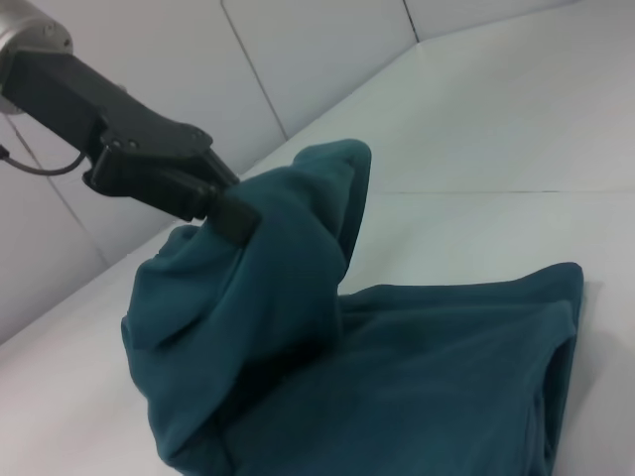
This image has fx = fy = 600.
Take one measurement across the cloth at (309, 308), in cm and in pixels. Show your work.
True size ≈ 28.9 cm
Edge pixels: (130, 308), (579, 308)
Size in the image = 579 − 130 = 449 px
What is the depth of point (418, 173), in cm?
72.5
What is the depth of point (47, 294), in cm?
94.2
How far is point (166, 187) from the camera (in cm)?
38.9
